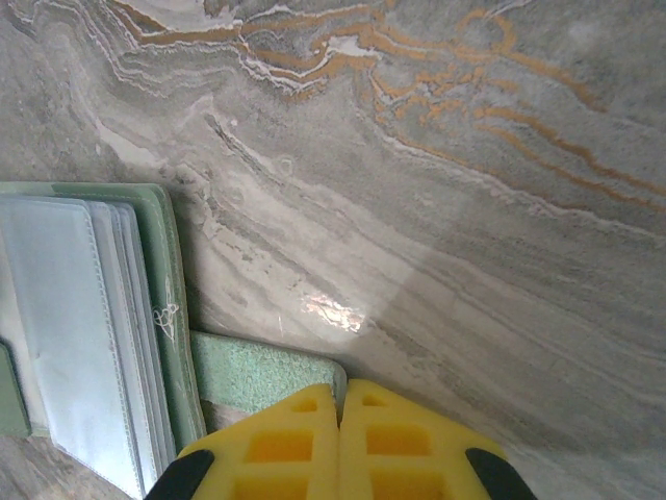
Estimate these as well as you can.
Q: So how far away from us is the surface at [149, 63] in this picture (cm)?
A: 10.2 centimeters
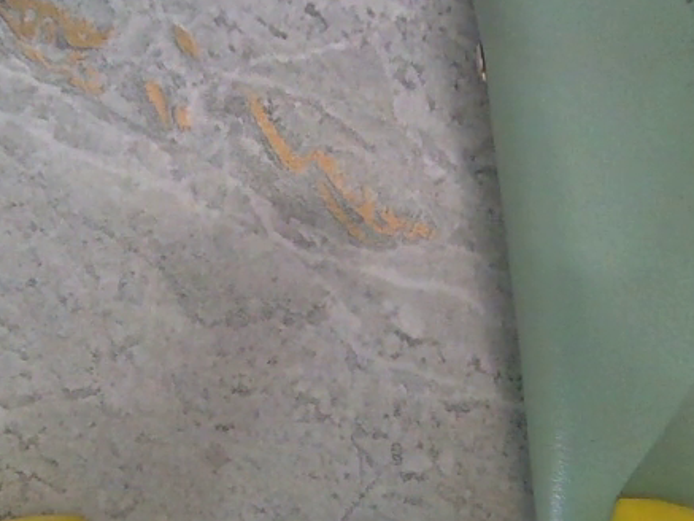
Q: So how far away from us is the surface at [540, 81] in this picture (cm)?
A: 8.2 centimeters
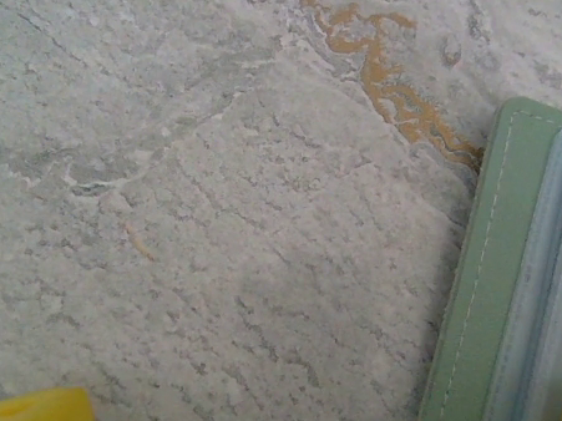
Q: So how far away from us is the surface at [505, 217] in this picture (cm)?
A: 9.5 centimeters
